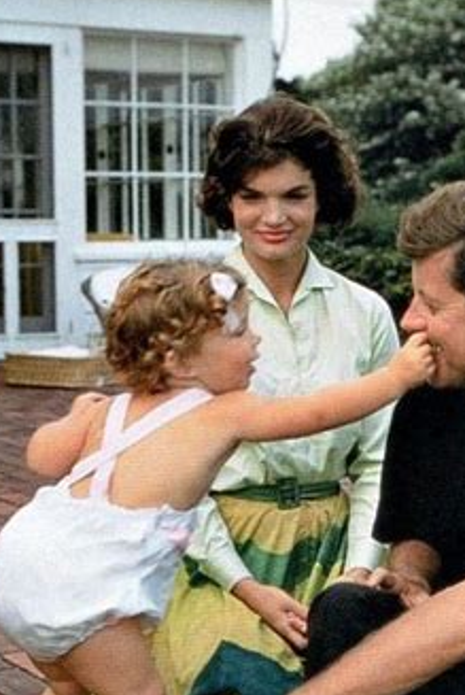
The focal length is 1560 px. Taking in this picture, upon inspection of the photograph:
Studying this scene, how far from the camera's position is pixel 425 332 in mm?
2589

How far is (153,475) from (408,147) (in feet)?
94.3

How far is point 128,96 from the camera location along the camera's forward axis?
38.7 feet

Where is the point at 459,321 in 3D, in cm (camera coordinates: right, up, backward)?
(37, 4, -257)

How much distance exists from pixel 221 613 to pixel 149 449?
602 mm

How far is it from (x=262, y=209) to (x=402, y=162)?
26895 millimetres

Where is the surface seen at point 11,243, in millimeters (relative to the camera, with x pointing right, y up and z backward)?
(-1581, 745, -11261)

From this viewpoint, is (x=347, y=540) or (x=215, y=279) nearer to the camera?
(x=215, y=279)

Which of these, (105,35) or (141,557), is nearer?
(141,557)

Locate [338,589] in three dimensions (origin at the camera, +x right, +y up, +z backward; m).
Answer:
(0.18, -0.41, -2.63)

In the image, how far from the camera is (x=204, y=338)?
2.62m

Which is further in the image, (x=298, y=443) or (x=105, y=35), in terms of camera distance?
(x=105, y=35)

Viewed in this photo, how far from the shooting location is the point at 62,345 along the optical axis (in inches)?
450

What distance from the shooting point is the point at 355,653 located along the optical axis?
8.13 feet

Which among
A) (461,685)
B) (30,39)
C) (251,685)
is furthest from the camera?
(30,39)

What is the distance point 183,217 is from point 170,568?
380 inches

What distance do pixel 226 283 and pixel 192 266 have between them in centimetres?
11

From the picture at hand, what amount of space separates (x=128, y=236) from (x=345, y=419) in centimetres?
937

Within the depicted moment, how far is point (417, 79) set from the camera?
1214 inches

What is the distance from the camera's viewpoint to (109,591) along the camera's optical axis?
8.39 ft

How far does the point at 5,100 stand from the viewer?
11.3 m

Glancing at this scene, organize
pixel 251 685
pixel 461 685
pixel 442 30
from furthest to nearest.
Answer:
pixel 442 30 > pixel 251 685 > pixel 461 685

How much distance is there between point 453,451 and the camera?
278 cm
